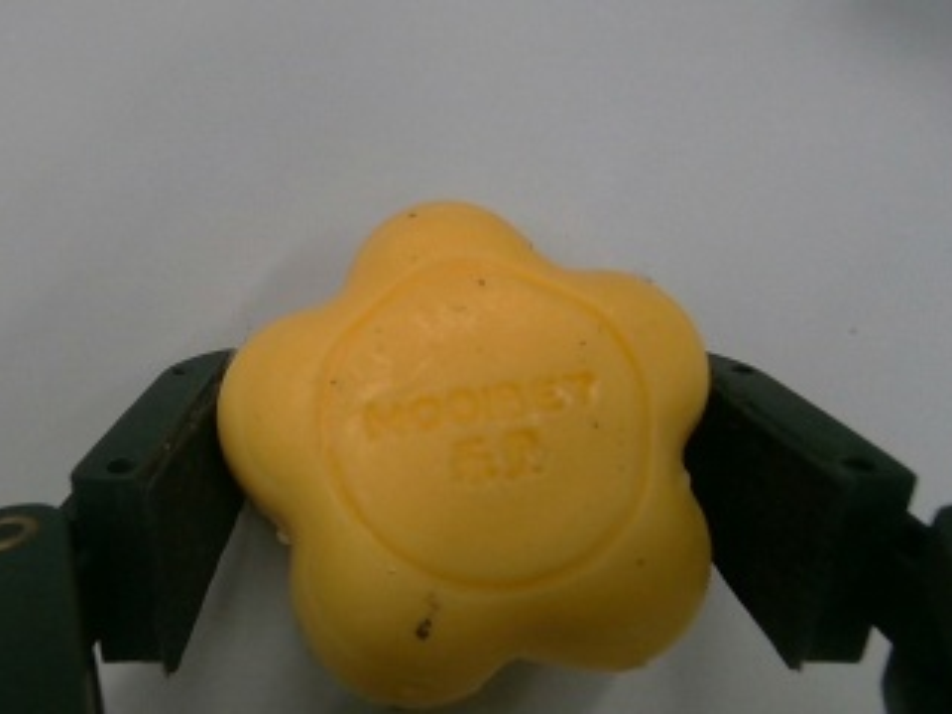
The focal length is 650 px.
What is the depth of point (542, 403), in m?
0.064
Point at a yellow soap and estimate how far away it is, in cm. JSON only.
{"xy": [459, 409], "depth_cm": 6.4}
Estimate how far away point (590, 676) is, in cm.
9.9
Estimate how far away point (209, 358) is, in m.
0.091
